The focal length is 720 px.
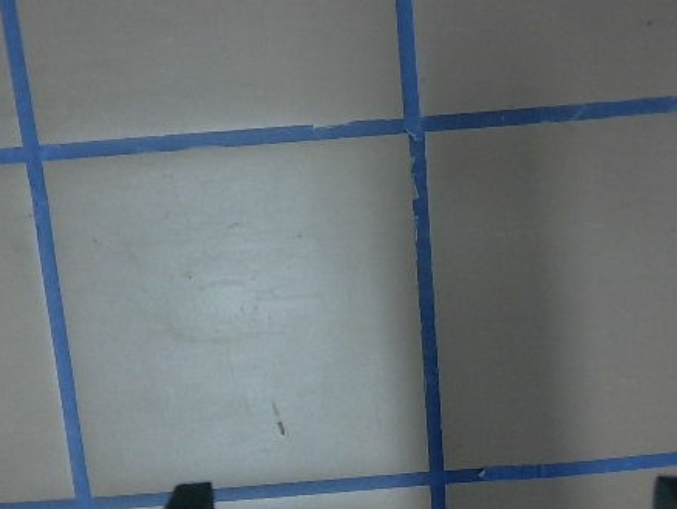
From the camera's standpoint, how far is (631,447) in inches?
19.08

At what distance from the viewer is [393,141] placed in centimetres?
45.1

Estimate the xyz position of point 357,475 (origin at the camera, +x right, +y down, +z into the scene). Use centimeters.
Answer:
(1.3, 15.1, 49.4)

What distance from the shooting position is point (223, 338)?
479 millimetres

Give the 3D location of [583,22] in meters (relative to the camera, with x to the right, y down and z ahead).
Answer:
(0.151, -0.144, 0.434)

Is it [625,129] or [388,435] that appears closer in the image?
[625,129]

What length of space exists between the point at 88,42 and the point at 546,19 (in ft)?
0.925

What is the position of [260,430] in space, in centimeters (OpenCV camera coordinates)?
(-5.2, 11.9, 49.0)

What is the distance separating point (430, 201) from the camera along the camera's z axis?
1.501 ft

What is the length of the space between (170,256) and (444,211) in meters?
0.179

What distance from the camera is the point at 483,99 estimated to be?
1.458 ft

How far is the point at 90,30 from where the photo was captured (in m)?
0.444

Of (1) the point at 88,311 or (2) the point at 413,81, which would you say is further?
(1) the point at 88,311

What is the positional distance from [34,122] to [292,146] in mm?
161

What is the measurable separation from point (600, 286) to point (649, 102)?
12.2cm

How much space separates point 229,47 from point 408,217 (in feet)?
0.505

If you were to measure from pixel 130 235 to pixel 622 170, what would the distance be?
318 mm

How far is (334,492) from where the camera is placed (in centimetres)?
49.7

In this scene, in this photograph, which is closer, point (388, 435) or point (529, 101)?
point (529, 101)

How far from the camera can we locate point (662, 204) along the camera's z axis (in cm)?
45.3

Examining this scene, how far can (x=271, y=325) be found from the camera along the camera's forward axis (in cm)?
47.6
